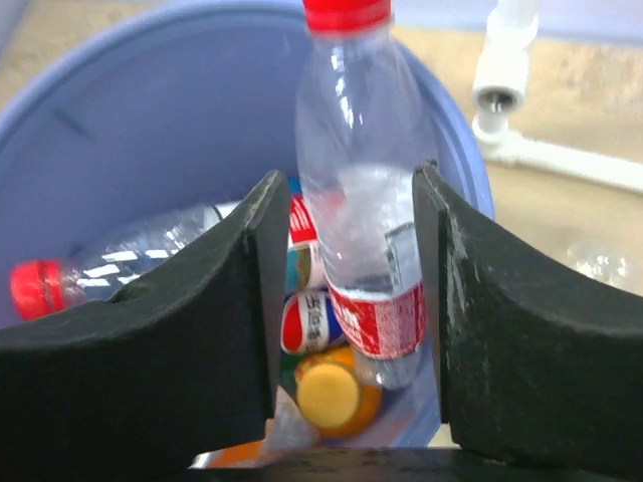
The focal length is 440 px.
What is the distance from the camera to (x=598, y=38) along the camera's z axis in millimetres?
383

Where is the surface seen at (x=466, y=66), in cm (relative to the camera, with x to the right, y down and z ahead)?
(14.1, -16.9, 41.6)

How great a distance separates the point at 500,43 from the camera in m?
0.236

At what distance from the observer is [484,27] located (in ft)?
1.349

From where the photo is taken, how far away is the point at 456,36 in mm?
421

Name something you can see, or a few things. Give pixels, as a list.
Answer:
- clear red-capped bottle (362, 181)

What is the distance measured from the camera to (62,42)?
56.1cm

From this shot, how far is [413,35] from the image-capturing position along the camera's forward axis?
43.0 cm

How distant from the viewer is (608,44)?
0.382 metres

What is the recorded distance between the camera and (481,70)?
0.245 m

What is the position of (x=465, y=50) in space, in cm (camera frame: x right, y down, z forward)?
(14.1, -18.5, 41.8)
